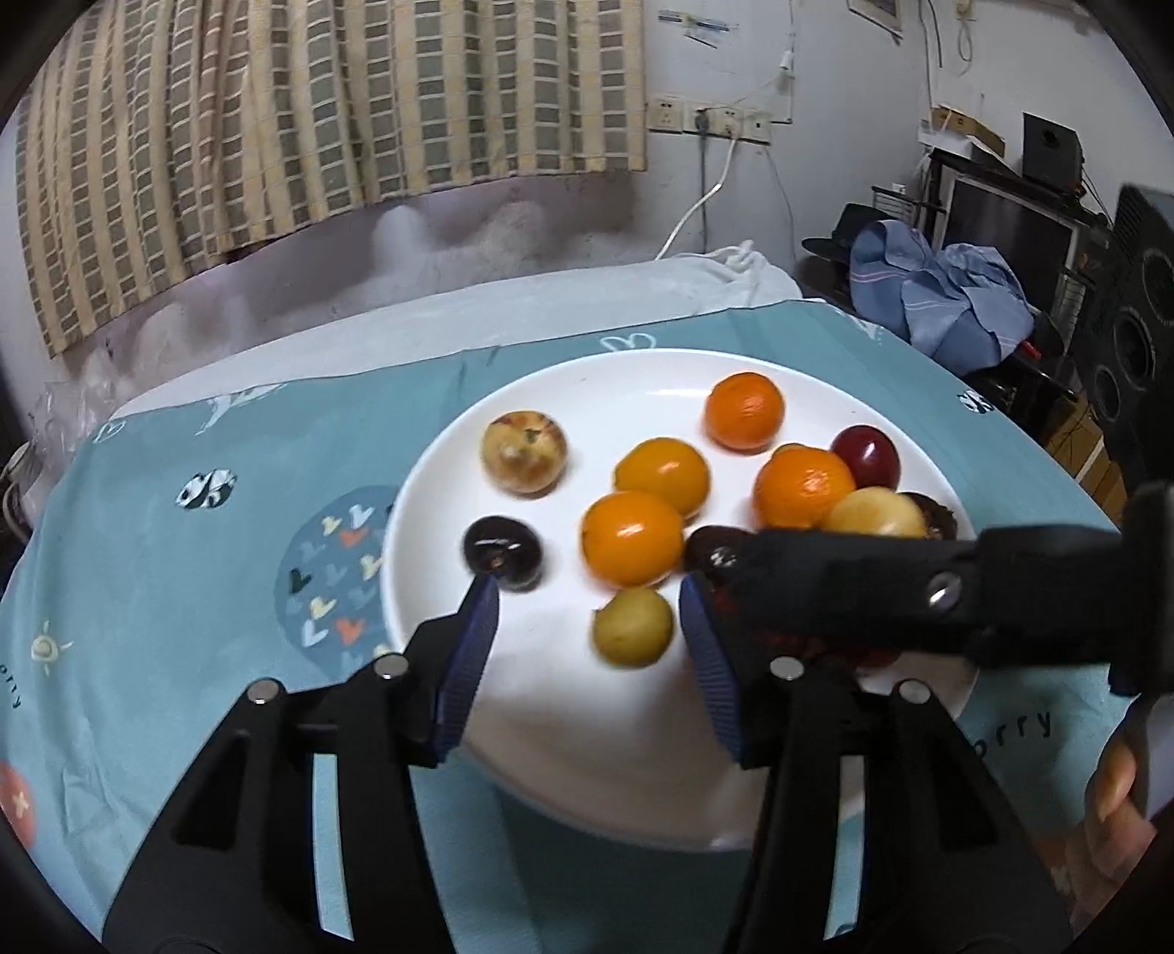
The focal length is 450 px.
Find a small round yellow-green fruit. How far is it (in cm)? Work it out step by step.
Pixel: (633, 627)
Edges: (602, 655), (667, 602)
Apparent size = √((667 - 602)² + (655 - 602)²) = 84 px
Real size ≈ 2.8 cm
Distance from the camera = focal length × real size / apparent size = 450 × 2.8 / 84 = 15.0 cm
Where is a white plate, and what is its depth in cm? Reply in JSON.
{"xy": [617, 753], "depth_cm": 12.3}
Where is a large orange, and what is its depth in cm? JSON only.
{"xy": [743, 409], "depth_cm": 21.8}
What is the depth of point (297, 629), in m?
0.158
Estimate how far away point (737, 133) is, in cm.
81.4
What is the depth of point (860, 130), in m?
0.822
